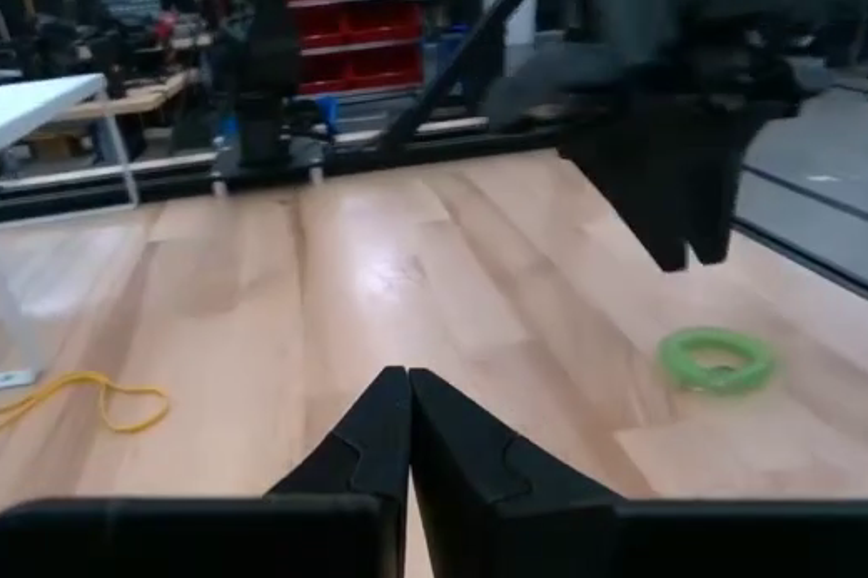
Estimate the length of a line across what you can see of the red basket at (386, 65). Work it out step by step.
True size ≈ 46.1 cm
Edges: (349, 71), (420, 63)
Apparent size = √((420 − 349)² + (71 − 63)²) = 71 px
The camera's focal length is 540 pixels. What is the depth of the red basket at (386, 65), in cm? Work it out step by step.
Distance from the camera = focal length × true size ÷ apparent size = 540 × 46.1 ÷ 71 = 350.6 cm
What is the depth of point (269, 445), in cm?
26.4
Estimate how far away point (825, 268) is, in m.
0.350
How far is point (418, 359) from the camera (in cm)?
31.1
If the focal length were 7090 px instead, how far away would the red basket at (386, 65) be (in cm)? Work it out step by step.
Distance from the camera = focal length × true size ÷ apparent size = 7090 × 46.1 ÷ 71 = 4603.5 cm
